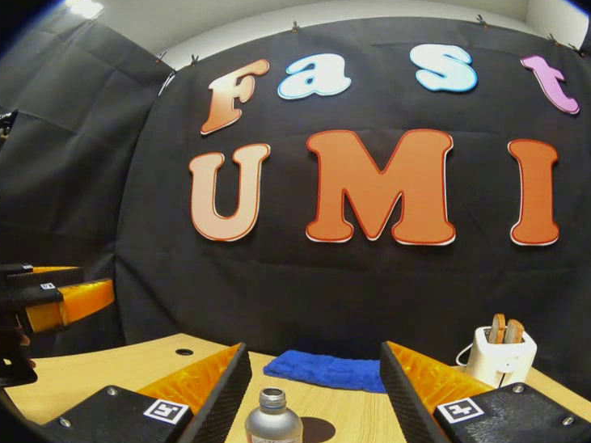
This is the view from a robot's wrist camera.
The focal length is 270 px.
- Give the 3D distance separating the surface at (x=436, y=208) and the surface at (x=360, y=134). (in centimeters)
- 26.7 centimeters.
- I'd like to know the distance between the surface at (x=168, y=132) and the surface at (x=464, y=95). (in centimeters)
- 98.7 centimeters.
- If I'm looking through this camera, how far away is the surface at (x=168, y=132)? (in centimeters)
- 85.7 centimeters.
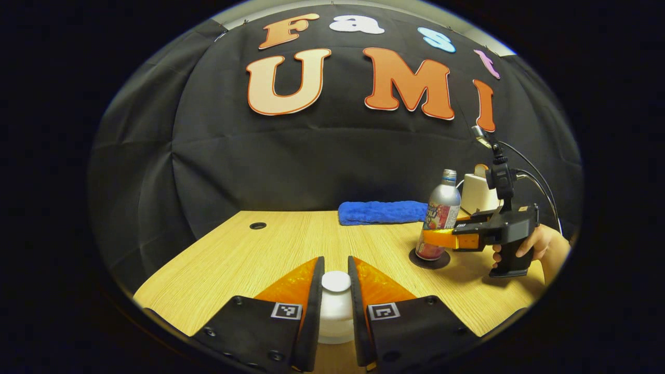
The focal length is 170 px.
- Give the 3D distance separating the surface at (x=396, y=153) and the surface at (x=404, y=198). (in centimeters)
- 20.3 centimeters.
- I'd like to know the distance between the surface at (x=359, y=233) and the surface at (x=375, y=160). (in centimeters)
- 28.9 centimeters.
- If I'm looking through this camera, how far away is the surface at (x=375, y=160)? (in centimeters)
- 56.3 centimeters.
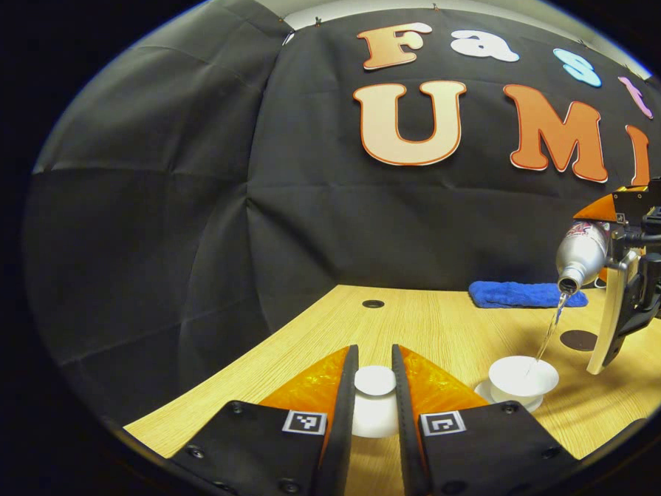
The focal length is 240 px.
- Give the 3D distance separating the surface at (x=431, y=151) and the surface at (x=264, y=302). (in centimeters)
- 71.8 centimeters.
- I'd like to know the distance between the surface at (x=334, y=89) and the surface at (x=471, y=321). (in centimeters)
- 84.1 centimeters.
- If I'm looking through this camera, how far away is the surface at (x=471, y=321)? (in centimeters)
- 42.8 centimeters.
